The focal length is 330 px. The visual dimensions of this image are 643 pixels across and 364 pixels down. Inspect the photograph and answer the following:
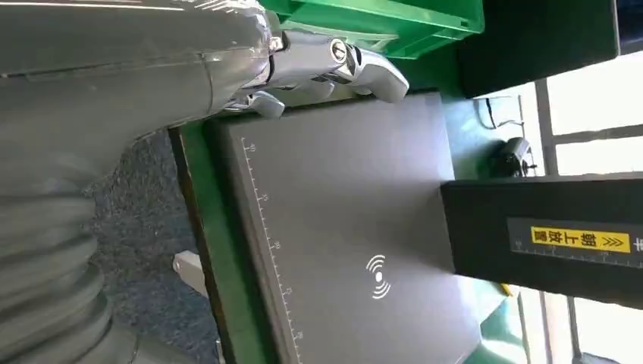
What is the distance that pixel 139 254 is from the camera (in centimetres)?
91.2

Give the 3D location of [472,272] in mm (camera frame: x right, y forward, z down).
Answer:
(226, 505, 139)

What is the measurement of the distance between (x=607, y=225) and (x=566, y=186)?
0.190 feet

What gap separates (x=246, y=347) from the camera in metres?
0.331

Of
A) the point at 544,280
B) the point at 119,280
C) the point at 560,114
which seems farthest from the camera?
the point at 560,114

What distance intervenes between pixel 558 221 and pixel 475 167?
0.256 meters

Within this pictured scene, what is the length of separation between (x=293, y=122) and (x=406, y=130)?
194 millimetres

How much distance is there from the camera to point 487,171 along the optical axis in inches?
26.56

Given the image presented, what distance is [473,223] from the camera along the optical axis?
0.486 m

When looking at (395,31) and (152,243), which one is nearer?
(395,31)

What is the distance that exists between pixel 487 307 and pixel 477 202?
11.86 inches

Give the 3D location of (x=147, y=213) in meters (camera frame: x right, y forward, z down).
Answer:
(-0.519, 0.933, 0.086)

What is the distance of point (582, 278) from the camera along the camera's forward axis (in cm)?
39.0

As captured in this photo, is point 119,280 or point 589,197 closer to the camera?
point 589,197

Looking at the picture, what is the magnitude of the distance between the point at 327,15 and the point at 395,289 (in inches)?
13.44

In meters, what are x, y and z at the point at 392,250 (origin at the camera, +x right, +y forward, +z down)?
(0.087, 0.433, 0.089)

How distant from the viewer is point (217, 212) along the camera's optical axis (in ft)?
1.062

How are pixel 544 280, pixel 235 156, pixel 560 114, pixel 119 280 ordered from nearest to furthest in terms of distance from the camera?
pixel 235 156, pixel 544 280, pixel 119 280, pixel 560 114

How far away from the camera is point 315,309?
1.148ft

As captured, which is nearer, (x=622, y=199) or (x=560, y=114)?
(x=622, y=199)

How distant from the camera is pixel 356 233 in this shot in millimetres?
394

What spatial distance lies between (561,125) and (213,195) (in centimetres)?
341.4

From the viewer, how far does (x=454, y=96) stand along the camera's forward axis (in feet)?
2.016
